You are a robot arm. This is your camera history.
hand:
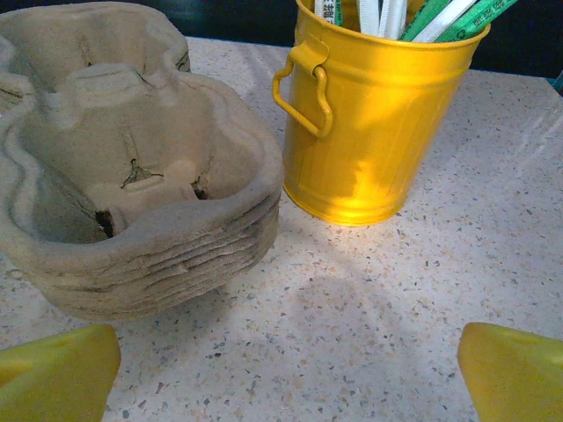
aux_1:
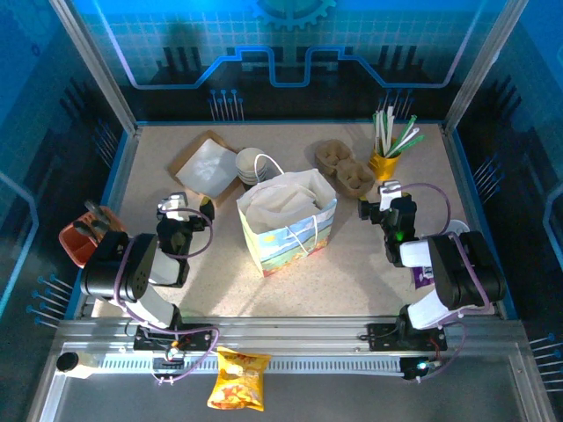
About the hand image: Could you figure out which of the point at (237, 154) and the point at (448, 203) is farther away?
the point at (448, 203)
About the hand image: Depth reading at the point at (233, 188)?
155 millimetres
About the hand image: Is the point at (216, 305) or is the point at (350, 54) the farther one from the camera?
the point at (216, 305)
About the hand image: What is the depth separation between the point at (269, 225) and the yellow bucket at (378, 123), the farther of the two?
26 millimetres
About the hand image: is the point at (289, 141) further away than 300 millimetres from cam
no
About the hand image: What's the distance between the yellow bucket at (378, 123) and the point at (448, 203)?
112 millimetres
